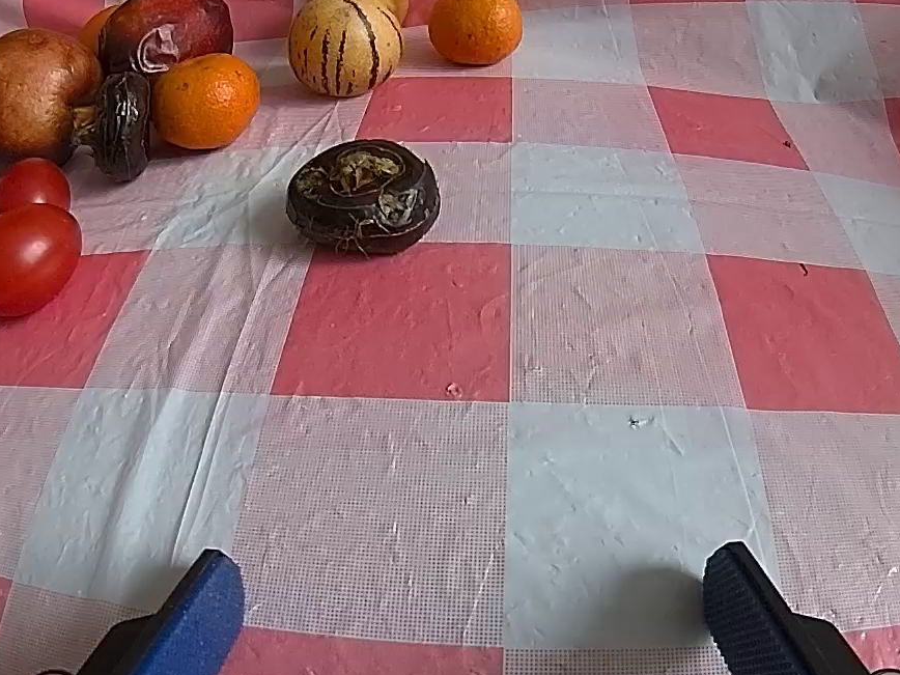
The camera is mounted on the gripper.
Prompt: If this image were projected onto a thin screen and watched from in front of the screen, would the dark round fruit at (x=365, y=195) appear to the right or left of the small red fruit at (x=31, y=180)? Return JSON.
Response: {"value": "right"}

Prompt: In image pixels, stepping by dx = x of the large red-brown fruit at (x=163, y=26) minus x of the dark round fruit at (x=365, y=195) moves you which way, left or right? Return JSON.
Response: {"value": "left"}

